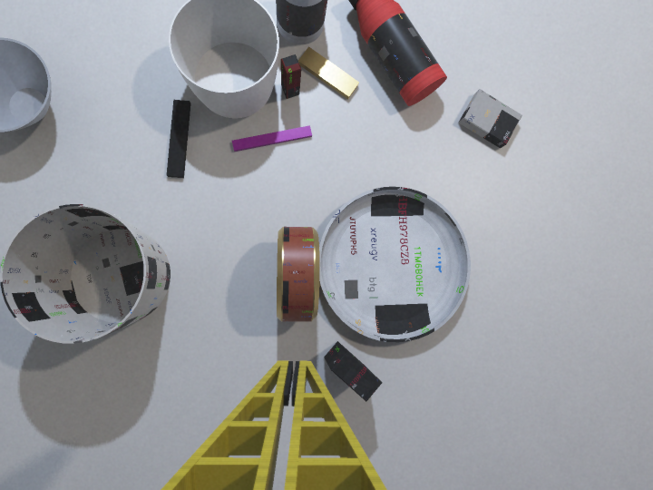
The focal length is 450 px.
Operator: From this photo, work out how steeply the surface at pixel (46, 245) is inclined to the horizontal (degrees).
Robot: 87
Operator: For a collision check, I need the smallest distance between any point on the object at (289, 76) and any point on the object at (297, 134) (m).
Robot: 0.03
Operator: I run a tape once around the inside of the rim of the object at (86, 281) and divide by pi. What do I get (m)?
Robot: 0.10
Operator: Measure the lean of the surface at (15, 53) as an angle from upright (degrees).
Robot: 26
